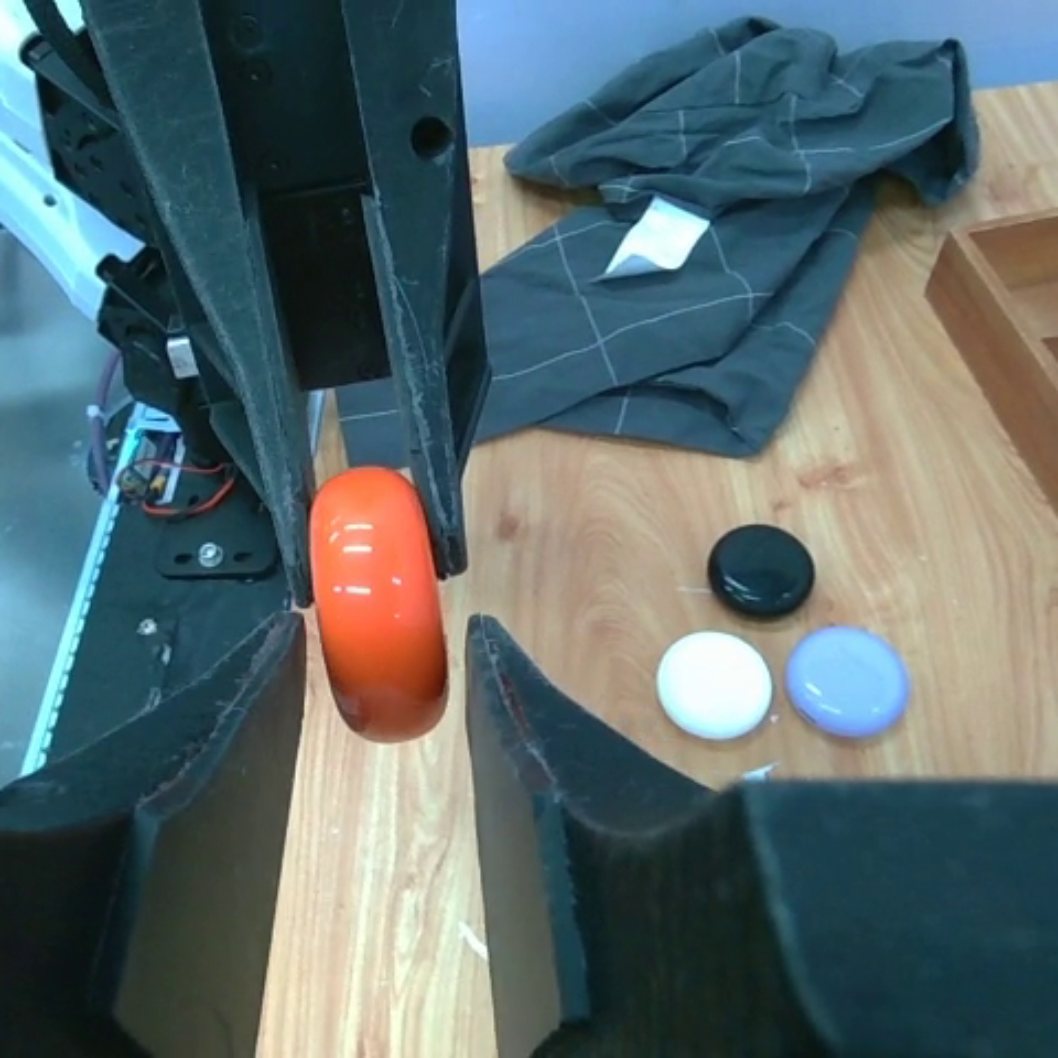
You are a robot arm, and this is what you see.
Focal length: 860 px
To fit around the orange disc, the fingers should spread 0.7 in.
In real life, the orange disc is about 1.8 in long.
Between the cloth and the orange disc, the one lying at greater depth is the cloth.
